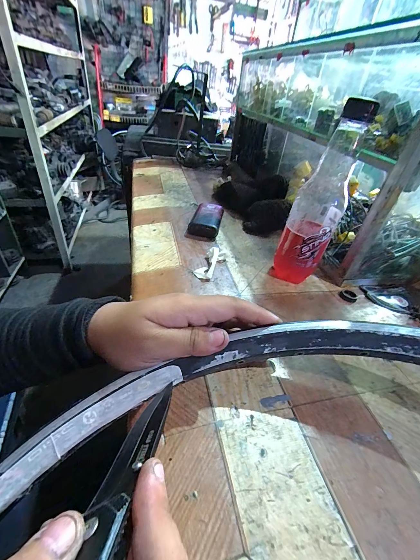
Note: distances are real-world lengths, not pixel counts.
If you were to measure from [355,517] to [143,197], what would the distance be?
1.716 ft

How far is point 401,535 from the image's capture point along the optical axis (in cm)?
14.9

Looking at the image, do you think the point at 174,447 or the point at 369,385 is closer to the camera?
the point at 174,447

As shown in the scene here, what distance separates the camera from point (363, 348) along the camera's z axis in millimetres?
189

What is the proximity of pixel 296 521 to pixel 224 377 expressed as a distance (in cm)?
9.6

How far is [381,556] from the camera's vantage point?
0.14m

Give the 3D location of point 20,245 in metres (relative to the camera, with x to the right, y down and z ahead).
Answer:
(-1.045, -0.191, 1.418)

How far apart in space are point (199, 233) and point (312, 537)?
1.121 ft

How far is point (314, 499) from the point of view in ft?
0.52

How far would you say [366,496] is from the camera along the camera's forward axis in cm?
16.2

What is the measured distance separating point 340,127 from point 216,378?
26.9 cm

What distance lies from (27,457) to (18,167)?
154.5cm

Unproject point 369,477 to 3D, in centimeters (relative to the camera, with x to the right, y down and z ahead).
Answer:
(10.6, 13.1, 17.1)

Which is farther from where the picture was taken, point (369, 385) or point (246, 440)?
point (369, 385)

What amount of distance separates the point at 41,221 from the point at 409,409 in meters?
1.69

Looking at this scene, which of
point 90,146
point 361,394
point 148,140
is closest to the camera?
point 361,394

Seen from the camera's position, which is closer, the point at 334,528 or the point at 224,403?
the point at 334,528

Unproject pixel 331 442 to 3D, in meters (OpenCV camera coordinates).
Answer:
(0.088, 0.117, 0.186)

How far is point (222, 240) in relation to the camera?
0.40m

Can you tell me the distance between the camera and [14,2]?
3.812 ft

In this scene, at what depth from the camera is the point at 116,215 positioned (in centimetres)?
229.5

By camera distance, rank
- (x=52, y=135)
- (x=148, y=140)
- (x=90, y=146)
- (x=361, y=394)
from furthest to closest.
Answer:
(x=90, y=146) > (x=52, y=135) > (x=148, y=140) > (x=361, y=394)

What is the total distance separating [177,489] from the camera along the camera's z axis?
0.16 meters
